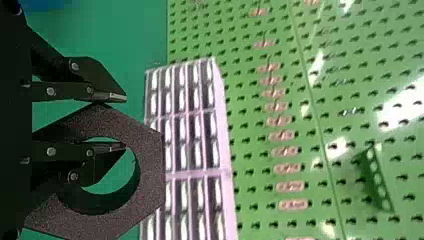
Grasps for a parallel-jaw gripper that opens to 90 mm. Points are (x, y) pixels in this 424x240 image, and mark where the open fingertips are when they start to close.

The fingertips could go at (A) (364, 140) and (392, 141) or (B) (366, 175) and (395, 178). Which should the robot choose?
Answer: B

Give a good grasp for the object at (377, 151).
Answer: [[363, 164], [391, 161]]

